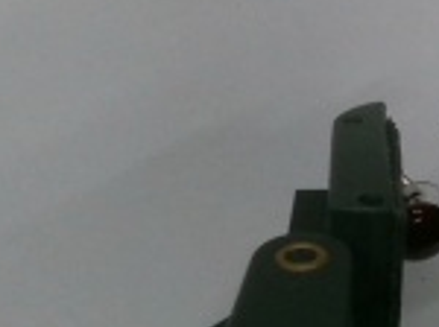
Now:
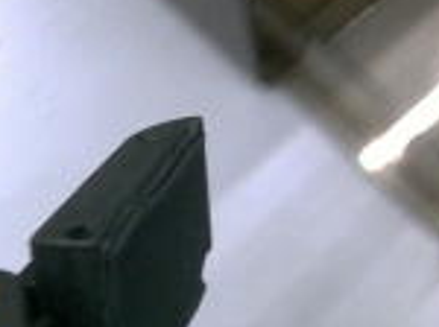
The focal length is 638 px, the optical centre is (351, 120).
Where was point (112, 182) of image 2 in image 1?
on the gripper
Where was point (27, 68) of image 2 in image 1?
out of view
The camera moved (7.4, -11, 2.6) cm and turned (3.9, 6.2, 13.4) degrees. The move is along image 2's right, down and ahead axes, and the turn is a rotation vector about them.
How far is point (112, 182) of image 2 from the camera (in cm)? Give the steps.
In image 1: it moves with the camera, so can't triangulate
Depth by eye: about 7.6 cm
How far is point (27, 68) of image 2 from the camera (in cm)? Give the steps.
In image 1: out of view, so can't triangulate
Depth by eye: about 18.8 cm
